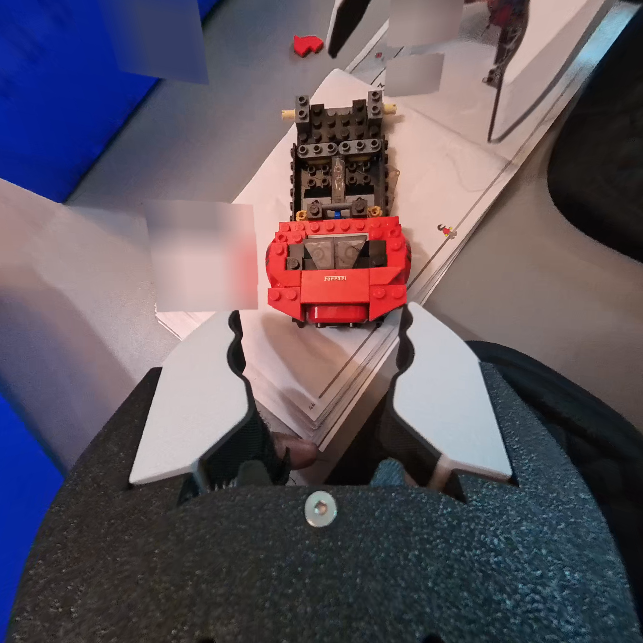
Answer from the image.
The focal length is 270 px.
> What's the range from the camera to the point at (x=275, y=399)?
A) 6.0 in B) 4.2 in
A
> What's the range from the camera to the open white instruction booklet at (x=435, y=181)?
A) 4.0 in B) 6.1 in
B
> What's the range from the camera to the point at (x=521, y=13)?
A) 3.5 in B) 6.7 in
B
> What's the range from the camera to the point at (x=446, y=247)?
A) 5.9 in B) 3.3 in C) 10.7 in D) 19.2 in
A
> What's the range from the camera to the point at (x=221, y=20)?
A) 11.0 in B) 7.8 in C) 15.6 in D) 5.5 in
B
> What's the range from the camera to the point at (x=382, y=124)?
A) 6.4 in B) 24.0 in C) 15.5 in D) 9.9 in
A
